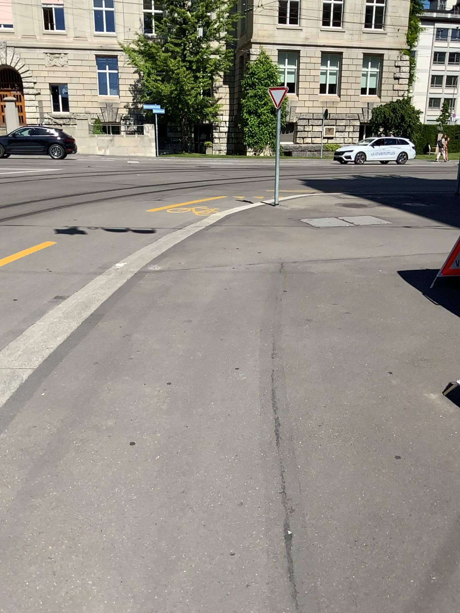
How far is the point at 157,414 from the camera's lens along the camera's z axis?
108 inches

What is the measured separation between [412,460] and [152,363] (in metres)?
1.68

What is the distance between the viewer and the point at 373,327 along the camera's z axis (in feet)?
12.7

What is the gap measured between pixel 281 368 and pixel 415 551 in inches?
59.7

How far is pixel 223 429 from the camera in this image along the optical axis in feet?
8.54

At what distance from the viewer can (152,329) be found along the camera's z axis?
12.6 feet

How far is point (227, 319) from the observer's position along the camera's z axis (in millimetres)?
4032

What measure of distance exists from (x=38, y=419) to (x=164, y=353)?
3.19 ft

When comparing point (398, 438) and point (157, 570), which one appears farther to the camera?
point (398, 438)

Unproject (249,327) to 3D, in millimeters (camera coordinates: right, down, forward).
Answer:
(149, 156, 3890)

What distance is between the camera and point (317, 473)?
2.27m

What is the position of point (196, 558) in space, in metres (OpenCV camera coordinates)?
(-0.12, 0.88, 1.81)

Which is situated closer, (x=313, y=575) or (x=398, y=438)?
(x=313, y=575)

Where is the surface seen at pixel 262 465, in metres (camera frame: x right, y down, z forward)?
(0.14, 0.71, 2.32)

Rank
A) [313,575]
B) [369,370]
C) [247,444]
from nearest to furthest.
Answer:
[313,575], [247,444], [369,370]

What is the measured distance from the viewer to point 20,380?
3156mm

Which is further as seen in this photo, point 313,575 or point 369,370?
point 369,370

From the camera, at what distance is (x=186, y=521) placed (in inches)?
78.2

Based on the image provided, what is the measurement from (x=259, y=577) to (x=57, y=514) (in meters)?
0.84

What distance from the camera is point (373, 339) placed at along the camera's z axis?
3.67 meters

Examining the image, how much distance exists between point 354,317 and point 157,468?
2.27 metres

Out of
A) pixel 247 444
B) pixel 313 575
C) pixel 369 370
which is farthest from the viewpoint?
pixel 369 370

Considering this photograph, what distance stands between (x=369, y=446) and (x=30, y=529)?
1.51 metres
